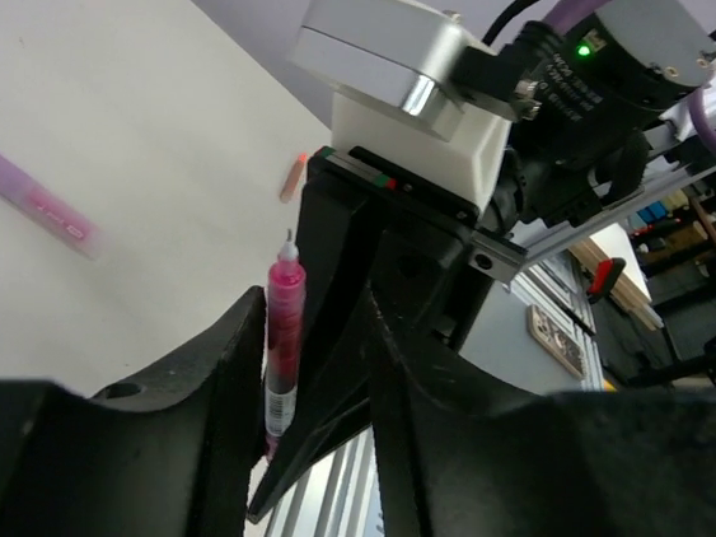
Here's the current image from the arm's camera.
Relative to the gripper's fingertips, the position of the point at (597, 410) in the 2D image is lower.
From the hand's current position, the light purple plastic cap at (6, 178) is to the left.
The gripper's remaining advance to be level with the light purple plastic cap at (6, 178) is 0.193 m.
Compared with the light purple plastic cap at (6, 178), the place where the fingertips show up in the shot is lower.
